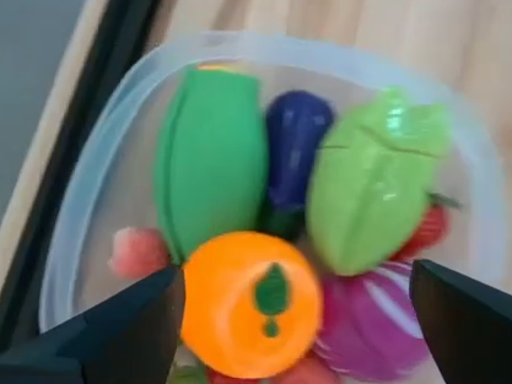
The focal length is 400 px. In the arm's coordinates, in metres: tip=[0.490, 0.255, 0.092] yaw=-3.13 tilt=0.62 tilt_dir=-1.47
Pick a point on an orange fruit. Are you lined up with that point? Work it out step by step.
Orange fruit: pixel (249, 306)
Going straight down, the gripper lands at: (295, 285)
Gap right in the picture ≈ -0.014 m
Gap up in the picture ≈ -0.007 m
Picture right, in the arm's axes = (cos(yaw), sin(yaw)) = (cos(-3.13), sin(-3.13)) = (-1.000, -0.012)
Picture up, in the arm's axes = (-sin(yaw), cos(yaw)) = (0.012, -1.000)
Move = gap right * picture right + gap up * picture up = -0.014 * (-1.000, -0.012) + (-0.007) * (0.012, -1.000) = (0.014, 0.007) m
Goal = tip + move = (0.490, 0.255) + (0.014, 0.007) = (0.504, 0.262) m
Length of the move = sqrt(0.014^2 + 0.007^2) = 0.016 m
Lined up (within 0.02 m)? 0.016 < 0.02, so yes
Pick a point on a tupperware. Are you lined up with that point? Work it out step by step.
Tupperware: pixel (108, 157)
Going straight down, the gripper lands at: (295, 285)
Gap right in the picture ≈ -0.086 m
Gap up in the picture ≈ 0.064 m
Picture right, in the arm's axes = (cos(yaw), sin(yaw)) = (cos(-3.13), sin(-3.13)) = (-1.000, -0.012)
Picture up, in the arm's axes = (-sin(yaw), cos(yaw)) = (0.012, -1.000)
Move = gap right * picture right + gap up * picture up = -0.086 * (-1.000, -0.012) + 0.064 * (0.012, -1.000) = (0.087, -0.063) m
Goal = tip + move = (0.490, 0.255) + (0.087, -0.063) = (0.577, 0.192) m
Length of the move = sqrt(0.087^2 + (-0.063)^2) = 0.107 m
Lined up (within 0.02 m)? 0.107 >= 0.02, so no
